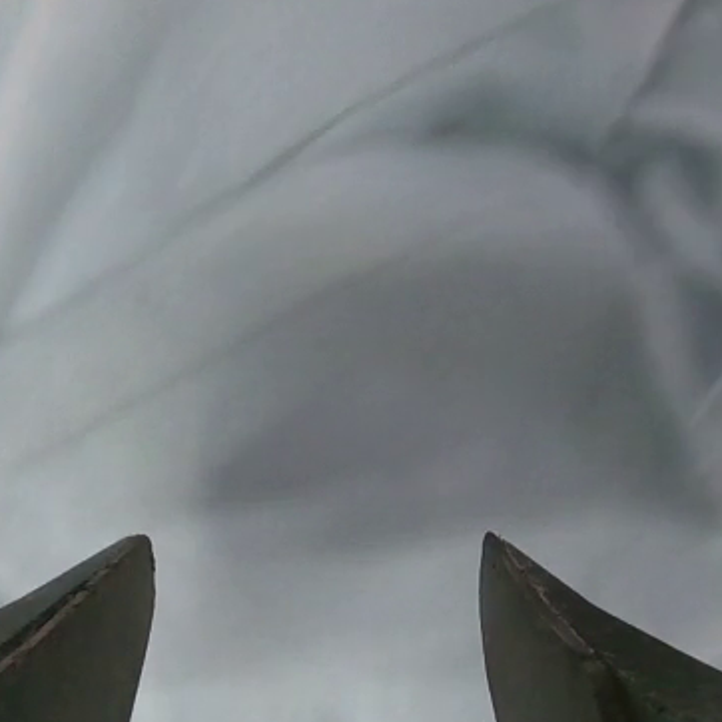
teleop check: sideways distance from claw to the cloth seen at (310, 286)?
Left by 0.2 cm
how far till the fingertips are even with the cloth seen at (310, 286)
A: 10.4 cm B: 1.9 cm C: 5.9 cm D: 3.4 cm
C: 5.9 cm
